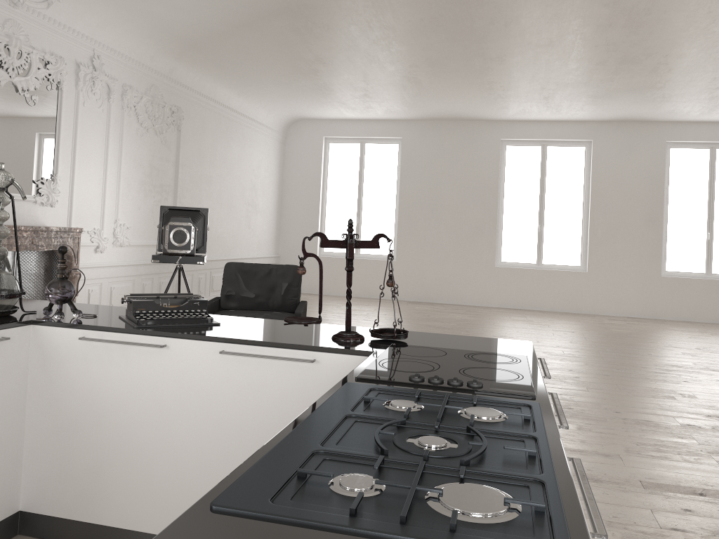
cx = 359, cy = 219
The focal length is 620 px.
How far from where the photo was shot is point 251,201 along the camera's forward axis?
12157 mm

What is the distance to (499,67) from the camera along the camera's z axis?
8.86 meters

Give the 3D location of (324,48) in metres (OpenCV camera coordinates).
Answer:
(-0.48, -2.32, 8.41)

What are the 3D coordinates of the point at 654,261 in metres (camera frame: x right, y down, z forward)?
(5.69, 0.80, 12.00)

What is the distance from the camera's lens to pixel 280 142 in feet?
44.4

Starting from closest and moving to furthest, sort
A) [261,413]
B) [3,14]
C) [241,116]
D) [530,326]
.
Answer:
[261,413] → [3,14] → [530,326] → [241,116]

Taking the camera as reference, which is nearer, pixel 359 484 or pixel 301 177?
pixel 359 484

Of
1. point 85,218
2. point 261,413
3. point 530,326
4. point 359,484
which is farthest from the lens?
point 530,326

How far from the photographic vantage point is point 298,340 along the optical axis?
2396 mm

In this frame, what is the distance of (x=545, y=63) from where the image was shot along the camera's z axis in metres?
8.58

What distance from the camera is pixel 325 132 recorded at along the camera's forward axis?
13595mm

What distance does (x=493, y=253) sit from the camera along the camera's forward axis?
41.6 feet

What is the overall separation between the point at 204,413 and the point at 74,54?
19.5ft

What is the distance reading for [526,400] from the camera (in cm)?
165

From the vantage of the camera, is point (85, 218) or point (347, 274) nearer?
point (347, 274)

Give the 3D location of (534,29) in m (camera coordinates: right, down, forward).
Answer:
(2.04, -2.23, 7.24)

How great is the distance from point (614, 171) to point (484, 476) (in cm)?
1220

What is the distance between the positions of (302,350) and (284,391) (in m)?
0.17

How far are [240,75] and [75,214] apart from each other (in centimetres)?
394

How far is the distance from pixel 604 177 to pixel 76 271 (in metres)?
9.79

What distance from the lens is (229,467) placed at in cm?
236

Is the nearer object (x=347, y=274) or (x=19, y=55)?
(x=347, y=274)

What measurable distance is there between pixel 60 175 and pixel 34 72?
1.13 meters
